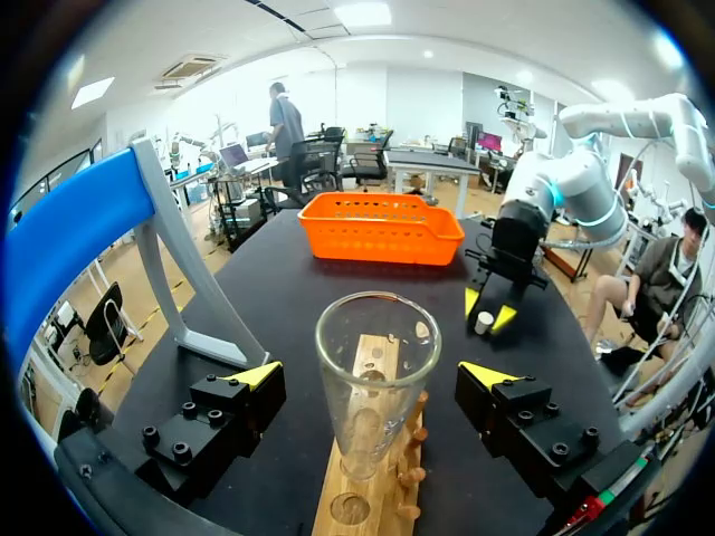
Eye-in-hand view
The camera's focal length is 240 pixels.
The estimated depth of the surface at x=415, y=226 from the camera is 0.37 m.
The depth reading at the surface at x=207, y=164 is 2.25 m.
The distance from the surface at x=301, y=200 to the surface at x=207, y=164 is 2.06 m.
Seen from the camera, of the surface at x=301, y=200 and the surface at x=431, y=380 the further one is the surface at x=301, y=200.
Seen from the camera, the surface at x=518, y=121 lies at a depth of 1.49 m.
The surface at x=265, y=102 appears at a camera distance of 3.97 m.
